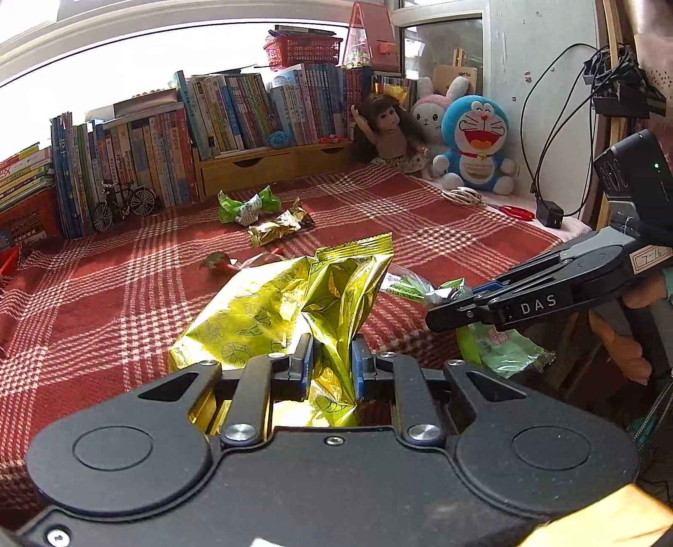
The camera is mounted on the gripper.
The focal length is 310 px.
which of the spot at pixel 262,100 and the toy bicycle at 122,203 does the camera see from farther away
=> the spot at pixel 262,100
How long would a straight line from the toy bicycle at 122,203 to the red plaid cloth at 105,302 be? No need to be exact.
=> 384 millimetres
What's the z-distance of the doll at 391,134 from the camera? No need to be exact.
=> 761 millimetres
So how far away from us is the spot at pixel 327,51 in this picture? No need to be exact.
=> 744 millimetres
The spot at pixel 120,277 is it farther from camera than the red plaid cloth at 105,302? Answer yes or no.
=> yes
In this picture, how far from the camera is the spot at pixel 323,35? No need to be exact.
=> 711 millimetres
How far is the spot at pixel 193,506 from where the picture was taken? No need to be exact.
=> 36 millimetres
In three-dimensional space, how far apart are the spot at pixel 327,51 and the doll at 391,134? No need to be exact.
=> 315 millimetres
